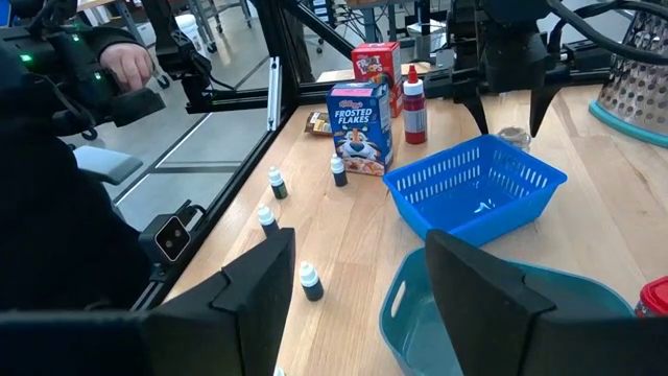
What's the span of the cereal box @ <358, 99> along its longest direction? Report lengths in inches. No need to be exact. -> 5 inches
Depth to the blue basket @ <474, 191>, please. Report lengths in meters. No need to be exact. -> 0.42 meters
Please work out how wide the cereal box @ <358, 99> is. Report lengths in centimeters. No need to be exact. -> 8 centimeters
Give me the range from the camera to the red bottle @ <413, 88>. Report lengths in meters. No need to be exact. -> 0.48 meters
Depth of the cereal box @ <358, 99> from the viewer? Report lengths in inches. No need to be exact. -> 17 inches
